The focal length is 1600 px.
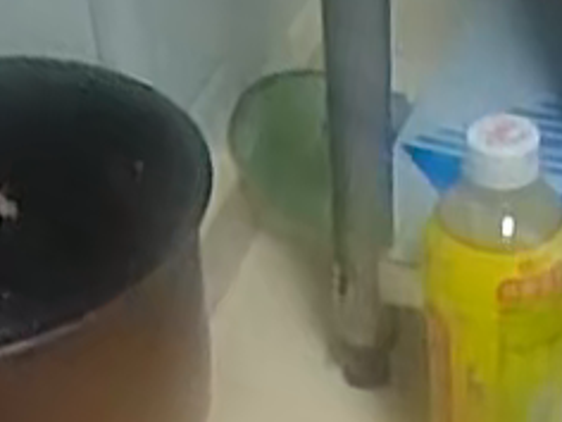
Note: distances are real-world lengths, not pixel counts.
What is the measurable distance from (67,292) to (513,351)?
1.057 ft

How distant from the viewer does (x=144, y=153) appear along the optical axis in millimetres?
830

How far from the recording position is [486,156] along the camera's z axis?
636 mm

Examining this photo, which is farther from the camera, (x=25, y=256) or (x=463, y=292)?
(x=25, y=256)

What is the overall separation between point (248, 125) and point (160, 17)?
95 mm

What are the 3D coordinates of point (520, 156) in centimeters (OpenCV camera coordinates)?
(9.4, -2.2, 62.9)

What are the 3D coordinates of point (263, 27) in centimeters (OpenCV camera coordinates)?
(-1.1, -11.6, 101.5)

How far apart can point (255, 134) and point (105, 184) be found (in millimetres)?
177

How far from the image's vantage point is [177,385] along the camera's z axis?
740 millimetres

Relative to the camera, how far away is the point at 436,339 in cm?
68.6

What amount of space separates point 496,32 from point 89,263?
0.961 ft

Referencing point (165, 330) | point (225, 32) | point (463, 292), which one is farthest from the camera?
point (225, 32)

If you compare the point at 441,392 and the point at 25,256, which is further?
the point at 25,256

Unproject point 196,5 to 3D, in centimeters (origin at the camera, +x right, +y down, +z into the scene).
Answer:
(-5.4, -13.0, 101.8)

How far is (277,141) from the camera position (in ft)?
3.32

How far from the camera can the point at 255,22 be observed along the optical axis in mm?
1011

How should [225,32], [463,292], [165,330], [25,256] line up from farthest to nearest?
[225,32] > [25,256] > [165,330] > [463,292]

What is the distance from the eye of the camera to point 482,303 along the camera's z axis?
64.2 cm

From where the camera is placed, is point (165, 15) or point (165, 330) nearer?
point (165, 330)

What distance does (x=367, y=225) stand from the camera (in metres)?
0.77

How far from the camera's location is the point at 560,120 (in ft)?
2.75

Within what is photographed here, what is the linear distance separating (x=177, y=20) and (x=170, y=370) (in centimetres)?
35.7

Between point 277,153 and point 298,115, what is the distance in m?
0.03
